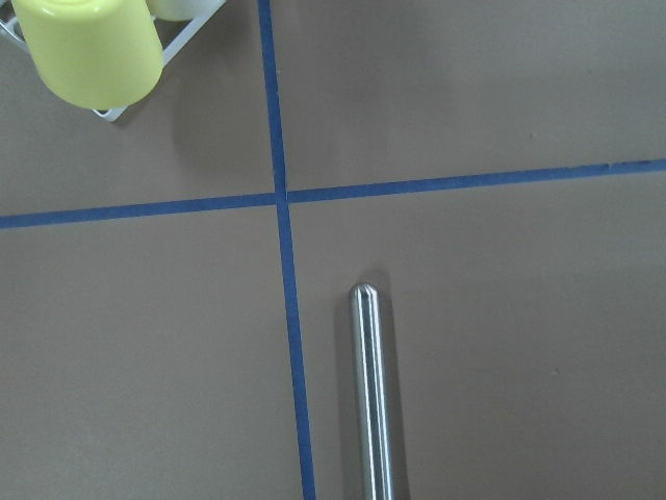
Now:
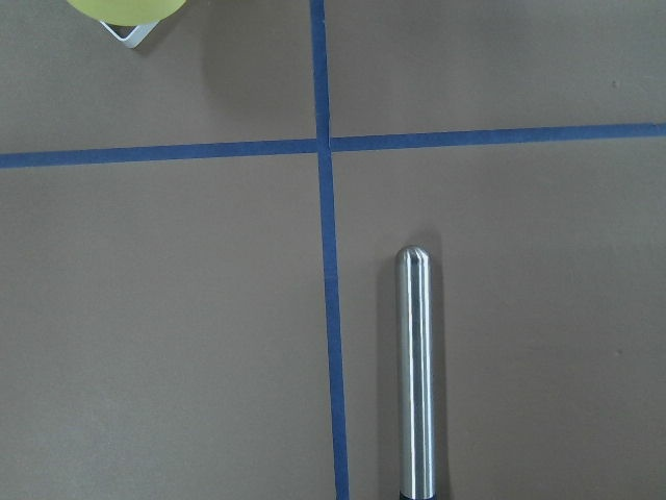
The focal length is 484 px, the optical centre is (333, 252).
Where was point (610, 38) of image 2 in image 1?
[524, 96]
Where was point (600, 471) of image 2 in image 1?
[548, 483]
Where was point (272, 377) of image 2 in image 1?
[242, 408]
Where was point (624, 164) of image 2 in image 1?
[546, 203]
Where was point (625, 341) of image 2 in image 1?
[560, 361]
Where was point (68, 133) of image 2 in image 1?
[55, 196]
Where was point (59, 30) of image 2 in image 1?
[48, 108]
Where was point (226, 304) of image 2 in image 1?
[198, 343]
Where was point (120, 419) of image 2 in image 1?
[103, 454]
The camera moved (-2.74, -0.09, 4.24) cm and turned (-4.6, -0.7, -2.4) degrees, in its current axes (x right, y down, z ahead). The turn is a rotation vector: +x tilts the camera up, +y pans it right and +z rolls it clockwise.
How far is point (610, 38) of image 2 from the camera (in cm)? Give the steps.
Match in image 1: (524, 96)
Lens distortion: small
Without the rotation = (524, 96) rotated by (4.6, 0.7, 2.4) degrees = (544, 60)
Shift in x = 544 - 610 = -66 px
Pixels from centre = 544 - 333 = 211 px
Depth = (focal length · move right - pixels from centre · move ahead) / shift = (484 · (-2.74) - 211 · 4.24) / (-66) = (-1326.16 - 894.64) / (-66) = -2220.8 / (-66) = 33.6 cm
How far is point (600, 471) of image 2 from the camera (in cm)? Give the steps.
Match in image 1: (548, 483)
Lens distortion: small
Without the rotation = (548, 483) rotated by (4.6, 0.7, 2.4) degrees = (539, 447)
Shift in x = 539 - 600 = -61 px
Pixels from centre = 539 - 333 = 206 px
Depth = (focal length · move right - pixels from centre · move ahead) / shift = (484 · (-2.74) - 206 · 4.24) / (-61) = (-1326.16 - 873.44) / (-61) = -2199.6 / (-61) = 36.1 cm
